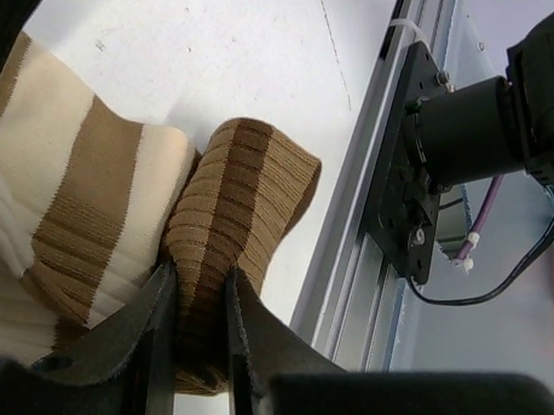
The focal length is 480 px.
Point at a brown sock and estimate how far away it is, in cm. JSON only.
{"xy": [250, 189], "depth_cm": 14.8}
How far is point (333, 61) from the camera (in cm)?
29.1
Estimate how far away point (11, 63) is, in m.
0.14
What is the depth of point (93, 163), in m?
0.15
